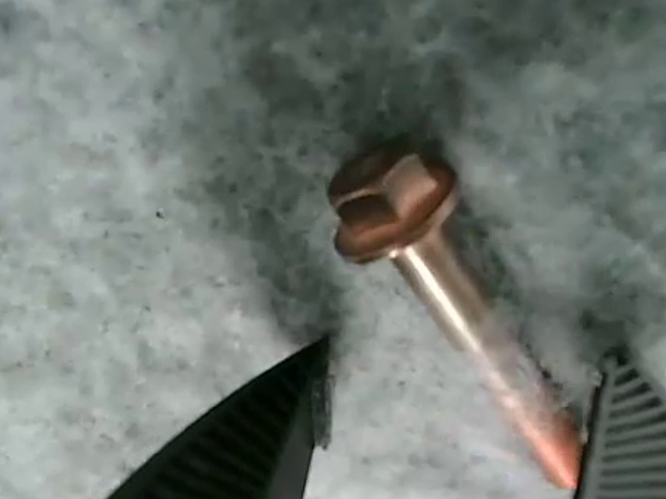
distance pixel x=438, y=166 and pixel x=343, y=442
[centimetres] 5.4
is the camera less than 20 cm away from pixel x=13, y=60 yes
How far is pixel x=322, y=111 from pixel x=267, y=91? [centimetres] 0.8
